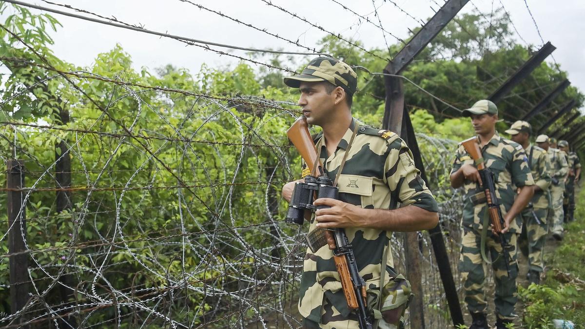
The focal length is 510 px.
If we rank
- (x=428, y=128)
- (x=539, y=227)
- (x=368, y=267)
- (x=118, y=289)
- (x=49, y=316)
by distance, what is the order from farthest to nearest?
(x=428, y=128) > (x=539, y=227) > (x=118, y=289) > (x=368, y=267) > (x=49, y=316)

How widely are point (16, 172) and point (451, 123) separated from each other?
15.6 meters

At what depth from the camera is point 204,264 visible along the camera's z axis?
4.00 m

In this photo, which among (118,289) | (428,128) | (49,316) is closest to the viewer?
(49,316)

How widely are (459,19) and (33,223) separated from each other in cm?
436

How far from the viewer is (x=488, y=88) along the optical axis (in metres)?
25.3

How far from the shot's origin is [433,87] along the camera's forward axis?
23.4 metres

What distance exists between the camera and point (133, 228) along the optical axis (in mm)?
3951

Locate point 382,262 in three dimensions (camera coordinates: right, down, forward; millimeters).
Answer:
(360, 392, 2047)

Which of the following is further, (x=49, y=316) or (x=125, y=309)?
(x=125, y=309)

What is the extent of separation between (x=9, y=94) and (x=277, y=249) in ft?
6.61

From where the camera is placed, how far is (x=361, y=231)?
6.72 ft

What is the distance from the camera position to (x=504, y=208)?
4.15 meters

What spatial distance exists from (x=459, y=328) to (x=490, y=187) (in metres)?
1.13

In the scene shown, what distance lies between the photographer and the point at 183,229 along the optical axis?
2342mm

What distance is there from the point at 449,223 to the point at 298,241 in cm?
261

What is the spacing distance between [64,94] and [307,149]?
2.24 metres

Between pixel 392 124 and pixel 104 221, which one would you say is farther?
pixel 104 221

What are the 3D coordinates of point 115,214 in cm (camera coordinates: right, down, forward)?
(-129, 37, 374)

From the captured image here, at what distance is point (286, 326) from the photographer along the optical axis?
4281mm

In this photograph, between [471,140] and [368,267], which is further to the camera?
[471,140]

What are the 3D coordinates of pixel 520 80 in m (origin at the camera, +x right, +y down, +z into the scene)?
(3.09, -1.14, 6.95)

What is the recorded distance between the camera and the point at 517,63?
66.3ft
